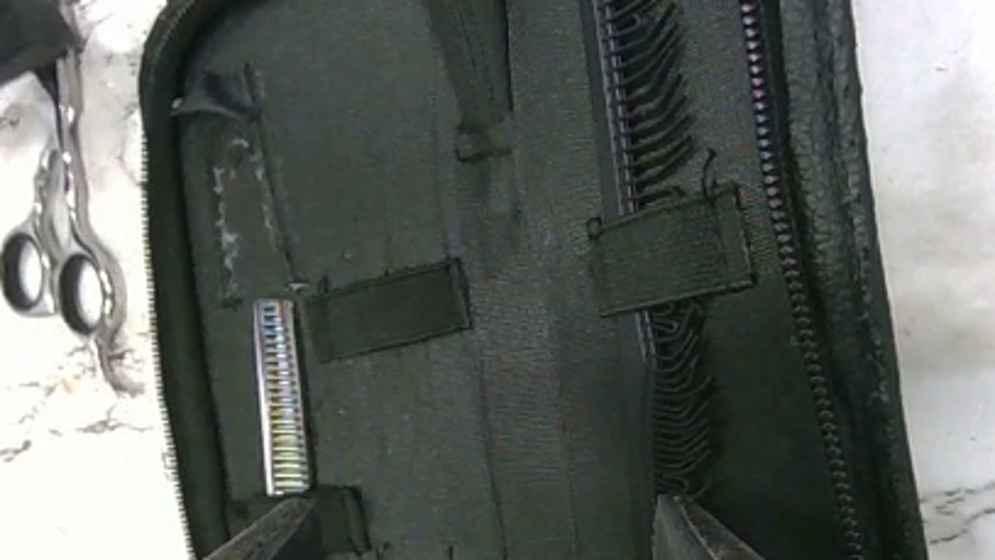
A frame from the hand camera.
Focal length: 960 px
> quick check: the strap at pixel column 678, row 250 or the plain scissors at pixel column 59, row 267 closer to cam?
Looks like the strap.
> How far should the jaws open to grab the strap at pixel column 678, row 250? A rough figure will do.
The strap at pixel column 678, row 250: about 2cm.
